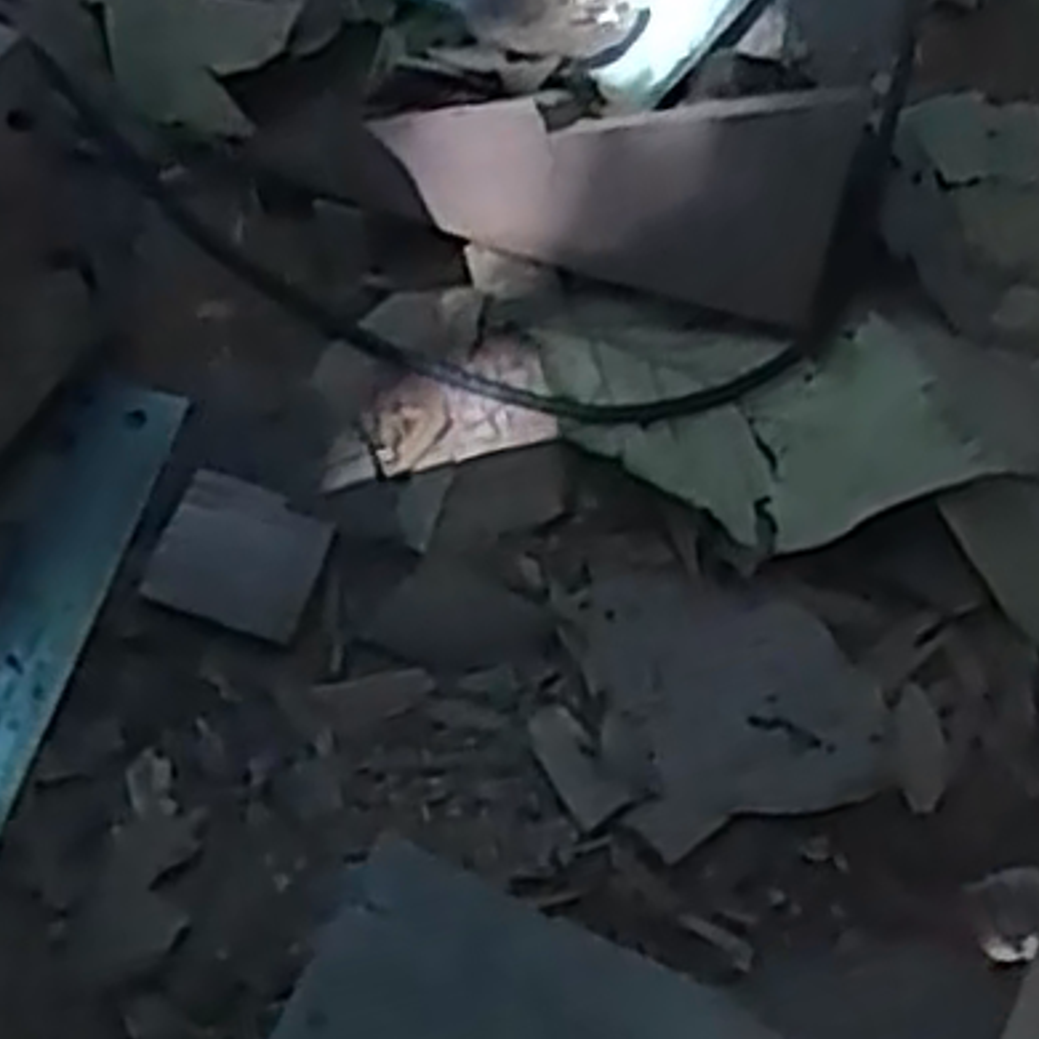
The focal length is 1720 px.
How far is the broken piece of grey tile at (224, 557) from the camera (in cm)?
65.2
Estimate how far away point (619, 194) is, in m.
0.705
